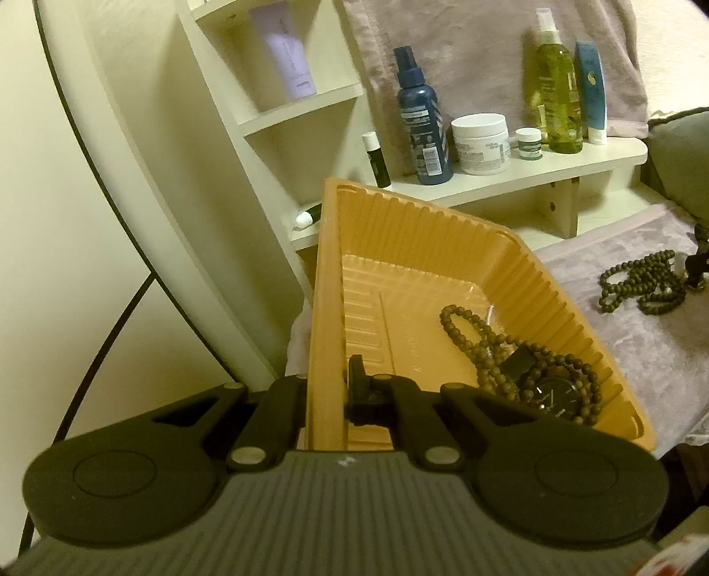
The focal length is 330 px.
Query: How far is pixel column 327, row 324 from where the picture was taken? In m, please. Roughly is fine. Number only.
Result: 0.14
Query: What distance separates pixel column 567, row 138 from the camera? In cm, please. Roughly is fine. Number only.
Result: 29
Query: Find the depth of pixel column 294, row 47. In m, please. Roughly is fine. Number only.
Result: 0.25
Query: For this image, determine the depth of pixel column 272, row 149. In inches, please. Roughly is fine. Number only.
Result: 13
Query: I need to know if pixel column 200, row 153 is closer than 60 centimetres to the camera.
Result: yes
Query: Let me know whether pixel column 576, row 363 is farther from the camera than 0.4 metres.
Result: no
